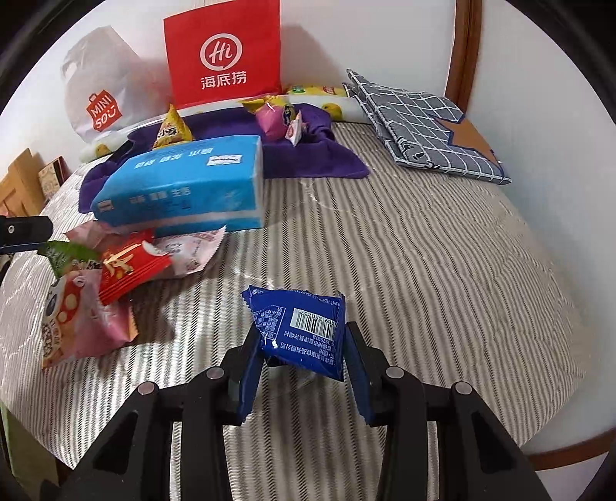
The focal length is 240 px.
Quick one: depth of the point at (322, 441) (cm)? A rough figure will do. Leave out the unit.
10
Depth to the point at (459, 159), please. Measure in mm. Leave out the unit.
274
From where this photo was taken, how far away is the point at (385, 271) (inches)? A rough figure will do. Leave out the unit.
7
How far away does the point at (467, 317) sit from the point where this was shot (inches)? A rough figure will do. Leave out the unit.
6
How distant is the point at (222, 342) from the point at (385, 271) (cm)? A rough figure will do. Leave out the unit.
13
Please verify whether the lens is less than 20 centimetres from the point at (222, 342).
Yep
